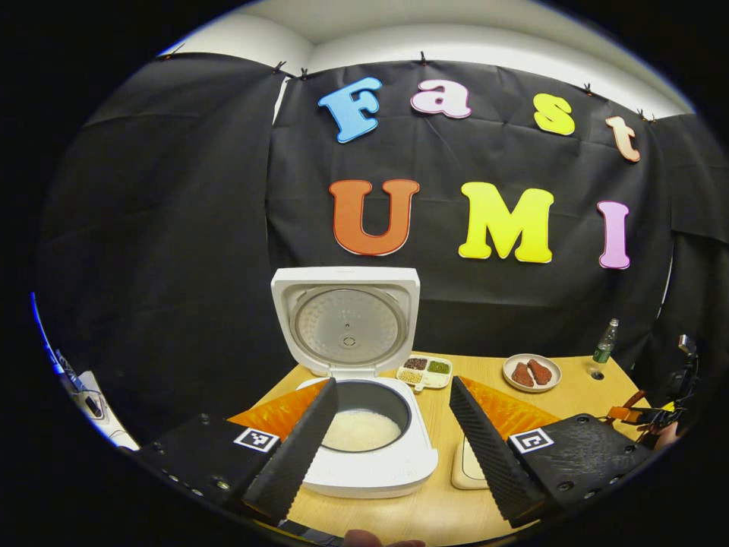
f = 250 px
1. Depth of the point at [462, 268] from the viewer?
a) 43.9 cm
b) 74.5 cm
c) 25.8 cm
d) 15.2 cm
b
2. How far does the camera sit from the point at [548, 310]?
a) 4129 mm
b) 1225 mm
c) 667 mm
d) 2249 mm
c
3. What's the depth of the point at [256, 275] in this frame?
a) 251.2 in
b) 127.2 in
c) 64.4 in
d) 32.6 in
d
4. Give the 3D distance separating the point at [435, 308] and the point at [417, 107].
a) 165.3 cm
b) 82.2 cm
b
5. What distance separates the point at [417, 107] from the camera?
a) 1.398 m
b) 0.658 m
b
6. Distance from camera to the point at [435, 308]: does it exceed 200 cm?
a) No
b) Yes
a
